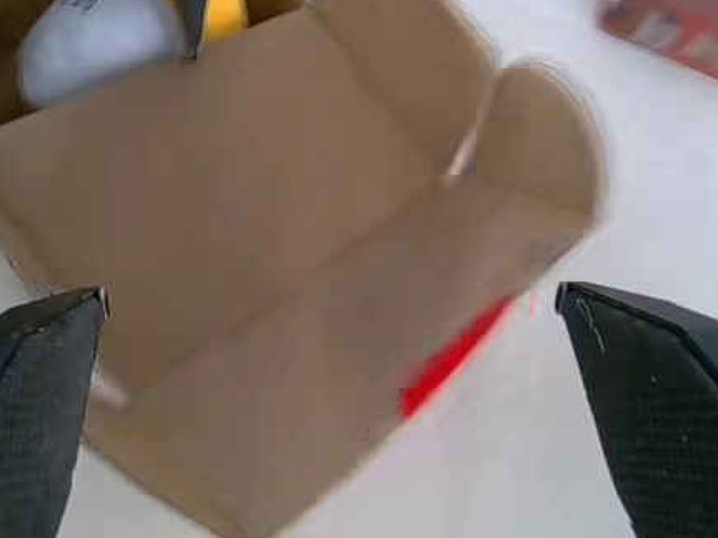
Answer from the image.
depth from camera for point [682, 520]
Answer:
7.5 cm
Check whether the distance from the camera to point [583, 313] is below 20 cm. Reply YES or NO.
Answer:
YES
What distance is point [62, 140] from the camera at?
Answer:
20.5 cm
Can you tell me which is farther away, point [478, 180] or point [134, 44]?
Answer:
Point [478, 180]
